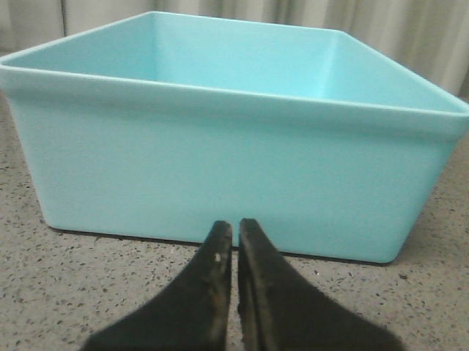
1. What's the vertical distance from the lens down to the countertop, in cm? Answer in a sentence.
It's 16.3 centimeters up.
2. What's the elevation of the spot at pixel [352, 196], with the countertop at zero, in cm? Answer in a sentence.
It's 5.4 centimeters up.
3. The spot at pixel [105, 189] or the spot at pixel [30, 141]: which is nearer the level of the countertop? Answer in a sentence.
It's the spot at pixel [105, 189].
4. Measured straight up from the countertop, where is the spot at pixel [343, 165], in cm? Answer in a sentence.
It's 7.3 centimeters up.
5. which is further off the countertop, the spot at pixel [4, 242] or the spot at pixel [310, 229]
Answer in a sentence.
The spot at pixel [310, 229] is higher.
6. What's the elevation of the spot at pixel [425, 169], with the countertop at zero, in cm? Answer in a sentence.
Its height is 7.6 centimeters.
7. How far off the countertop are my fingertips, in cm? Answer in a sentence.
The tips are 7.7 centimeters up.
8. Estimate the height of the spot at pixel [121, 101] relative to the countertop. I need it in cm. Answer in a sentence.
It's 9.7 centimeters up.
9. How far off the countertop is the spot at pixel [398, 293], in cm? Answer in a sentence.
Its height is 0.0 centimeters.
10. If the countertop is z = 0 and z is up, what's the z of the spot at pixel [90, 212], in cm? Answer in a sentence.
It's 2.1 centimeters up.
